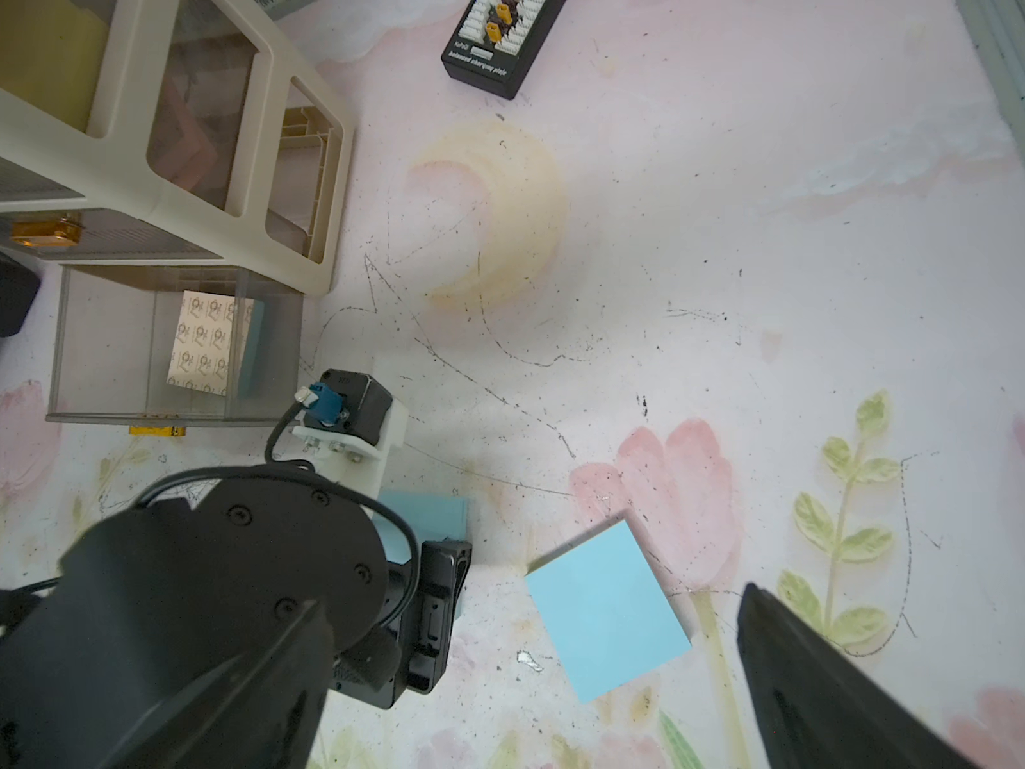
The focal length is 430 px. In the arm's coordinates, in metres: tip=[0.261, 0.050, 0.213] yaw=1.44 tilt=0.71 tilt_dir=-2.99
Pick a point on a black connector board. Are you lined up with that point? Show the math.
Black connector board: pixel (492, 49)
Going straight down, the gripper lands at: (603, 525)
Gap right in the picture ~ -0.076 m
Gap up in the picture ~ 0.338 m
Picture right, in the arm's axes = (cos(yaw), sin(yaw)) = (cos(1.44), sin(1.44)) = (0.130, 0.991)
Picture up, in the arm's axes = (-sin(yaw), cos(yaw)) = (-0.991, 0.130)
Move = gap right * picture right + gap up * picture up = -0.076 * (0.130, 0.991) + 0.338 * (-0.991, 0.130) = (-0.345, -0.031) m
Target = tip + move = (0.261, 0.050) + (-0.345, -0.031) = (-0.084, 0.019) m
Distance to move = sqrt((-0.345)**2 + (-0.031)**2) = 0.346 m
Lined up (within 0.02 m)? 0.346 >= 0.02, so no
